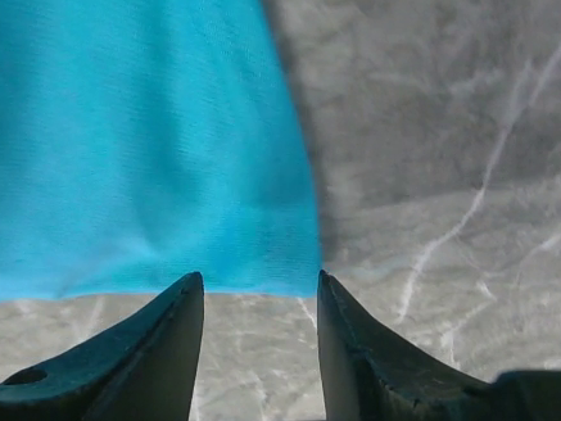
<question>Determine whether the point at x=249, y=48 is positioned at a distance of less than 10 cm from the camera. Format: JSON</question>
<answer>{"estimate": false}</answer>
